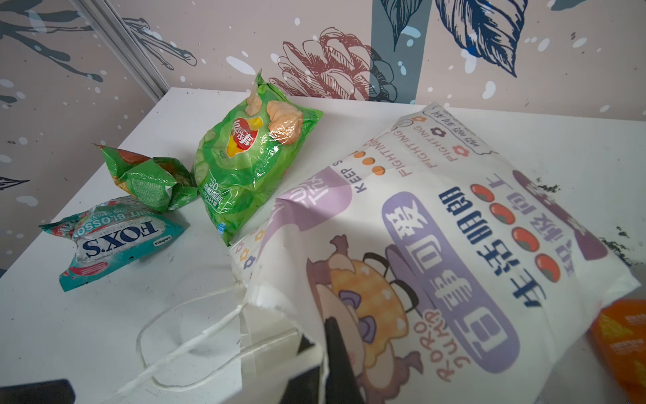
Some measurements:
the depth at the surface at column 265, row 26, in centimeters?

40.5 cm

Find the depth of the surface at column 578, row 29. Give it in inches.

11.5 in

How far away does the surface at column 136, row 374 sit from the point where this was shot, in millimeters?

268 mm

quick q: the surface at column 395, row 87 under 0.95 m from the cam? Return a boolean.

true

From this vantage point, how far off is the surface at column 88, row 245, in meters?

0.280 m

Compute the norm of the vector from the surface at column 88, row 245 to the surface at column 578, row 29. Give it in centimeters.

67.6 cm

